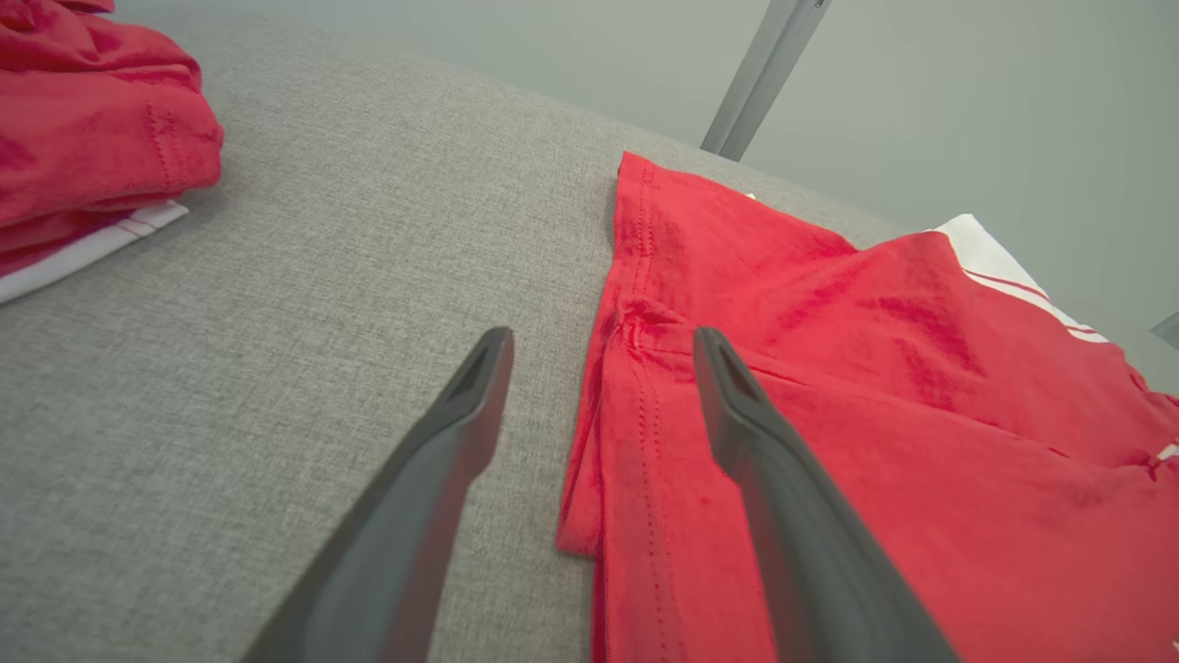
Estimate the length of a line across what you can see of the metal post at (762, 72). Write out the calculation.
Real span ~ 6.8 cm
Edge pixels: (742, 61), (783, 84)
Span in pixels = sqrt((783 - 742)**2 + (84 - 61)**2) = 47 px
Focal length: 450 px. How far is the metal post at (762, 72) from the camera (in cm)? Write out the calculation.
Depth = focal length * real span / span in pixels = 450 * 6.8 / 47 = 65.1 cm
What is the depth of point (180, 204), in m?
0.16
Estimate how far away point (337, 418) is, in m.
0.13
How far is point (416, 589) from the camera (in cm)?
6.1
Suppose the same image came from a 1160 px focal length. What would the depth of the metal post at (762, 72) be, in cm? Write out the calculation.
Depth = focal length * real span / span in pixels = 1160 * 6.8 / 47 = 167.8 cm
